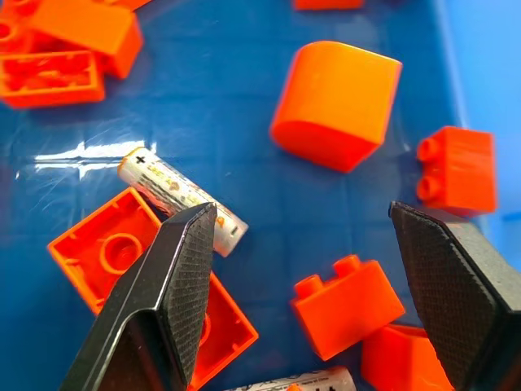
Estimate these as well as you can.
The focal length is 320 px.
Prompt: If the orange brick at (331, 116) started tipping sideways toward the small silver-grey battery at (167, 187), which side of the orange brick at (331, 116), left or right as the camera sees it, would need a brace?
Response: left

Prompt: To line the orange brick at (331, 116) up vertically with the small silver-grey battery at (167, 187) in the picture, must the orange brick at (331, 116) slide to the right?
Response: no

